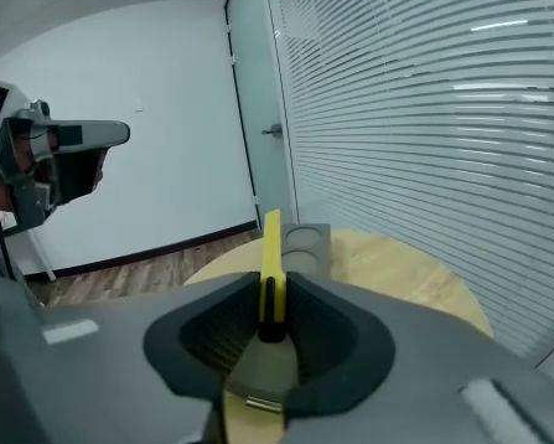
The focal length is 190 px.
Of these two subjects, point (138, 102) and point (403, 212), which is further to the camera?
point (138, 102)

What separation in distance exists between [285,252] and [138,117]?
5.910 ft

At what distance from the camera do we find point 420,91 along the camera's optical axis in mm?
297

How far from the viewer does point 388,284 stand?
1.144ft

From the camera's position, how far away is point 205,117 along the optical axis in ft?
4.780

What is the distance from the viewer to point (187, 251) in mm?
1883

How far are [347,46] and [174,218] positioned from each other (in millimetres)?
1912

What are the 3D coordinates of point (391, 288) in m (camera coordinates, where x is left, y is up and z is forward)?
(-0.222, -0.138, 0.340)

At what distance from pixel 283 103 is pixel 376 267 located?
0.791 m

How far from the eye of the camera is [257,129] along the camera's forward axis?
1.283 metres

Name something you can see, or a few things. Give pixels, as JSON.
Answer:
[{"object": "yellow utility knife", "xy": [272, 254]}]

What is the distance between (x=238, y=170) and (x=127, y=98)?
4.163 feet

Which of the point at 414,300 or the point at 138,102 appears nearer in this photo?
the point at 414,300

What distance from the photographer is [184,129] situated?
4.735ft

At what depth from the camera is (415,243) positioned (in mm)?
469

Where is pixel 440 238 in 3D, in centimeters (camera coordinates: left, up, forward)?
(-41.2, -6.1, 39.7)

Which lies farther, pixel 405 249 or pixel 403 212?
pixel 403 212

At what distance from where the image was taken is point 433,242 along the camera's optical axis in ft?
1.375
